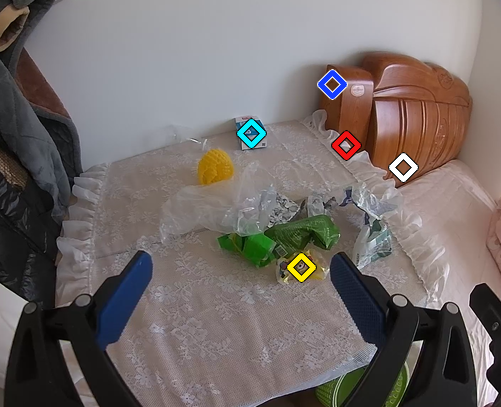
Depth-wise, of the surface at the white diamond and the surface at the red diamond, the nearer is the surface at the red diamond.
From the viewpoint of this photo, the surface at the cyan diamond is 501 mm away.
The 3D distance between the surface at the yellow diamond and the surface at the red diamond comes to 397 mm.
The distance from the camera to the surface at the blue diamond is 494 mm.
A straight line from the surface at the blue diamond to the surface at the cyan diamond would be 270 mm long.
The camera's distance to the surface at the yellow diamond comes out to 298 mm.
